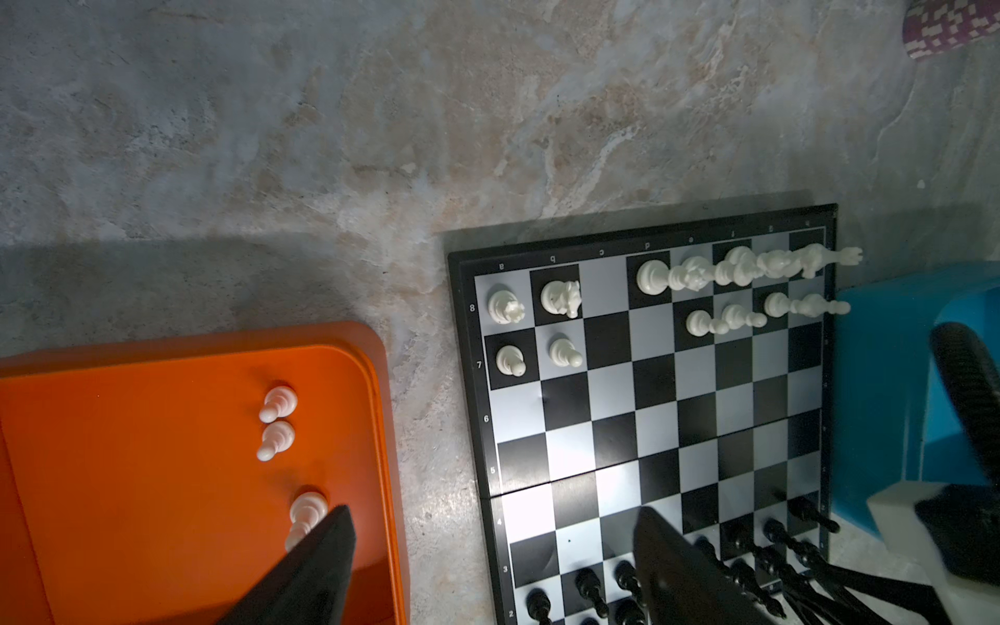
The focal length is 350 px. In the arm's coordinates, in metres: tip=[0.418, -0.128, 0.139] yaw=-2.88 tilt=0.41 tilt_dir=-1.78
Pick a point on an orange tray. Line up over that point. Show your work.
Orange tray: at (144, 504)
Going straight down, the gripper lands at: (448, 385)
Error right in the image ≈ -0.165 m
Error up in the image ≈ -0.052 m
Image right, in the arm's axes = (cos(yaw), sin(yaw)) = (cos(-2.88), sin(-2.88)) = (-0.966, -0.259)
Image up, in the arm's axes = (-sin(yaw), cos(yaw)) = (0.259, -0.966)
Move = error right × image right + error up × image up = -0.165 × (-0.966, -0.259) + (-0.052) × (0.259, -0.966) = (0.146, 0.093) m
New position = tip + move = (0.418, -0.128) + (0.146, 0.093) = (0.564, -0.035) m
Distance to move = √(0.146² + 0.093²) = 0.173 m
Lined up before moving (within 0.02 m)? 0.173 ≥ 0.02, so no
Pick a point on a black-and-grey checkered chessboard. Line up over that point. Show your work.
Black-and-grey checkered chessboard: at (682, 426)
Going straight down, the gripper lands at: (448, 385)
Error right in the image ≈ 0.160 m
Error up in the image ≈ -0.032 m
Image right, in the arm's axes = (cos(yaw), sin(yaw)) = (cos(-2.88), sin(-2.88)) = (-0.966, -0.259)
Image up, in the arm's axes = (-sin(yaw), cos(yaw)) = (0.259, -0.966)
Move = error right × image right + error up × image up = 0.160 × (-0.966, -0.259) + (-0.032) × (0.259, -0.966) = (-0.163, -0.011) m
New position = tip + move = (0.418, -0.128) + (-0.163, -0.011) = (0.255, -0.139) m
Distance to move = √((-0.163)² + (-0.011)²) = 0.163 m
Lined up before moving (within 0.02 m)? 0.163 ≥ 0.02, so no
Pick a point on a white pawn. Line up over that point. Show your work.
White pawn: at (279, 433)
Going straight down, the gripper lands at: (448, 385)
Error right in the image ≈ -0.093 m
Error up in the image ≈ -0.016 m
Image right, in the arm's axes = (cos(yaw), sin(yaw)) = (cos(-2.88), sin(-2.88)) = (-0.966, -0.259)
Image up, in the arm's axes = (-sin(yaw), cos(yaw)) = (0.259, -0.966)
Move = error right × image right + error up × image up = -0.093 × (-0.966, -0.259) + (-0.016) × (0.259, -0.966) = (0.086, 0.040) m
New position = tip + move = (0.418, -0.128) + (0.086, 0.040) = (0.504, -0.088) m
Distance to move = √(0.086² + 0.040²) = 0.095 m
Lined up before moving (within 0.02 m)? 0.095 ≥ 0.02, so no
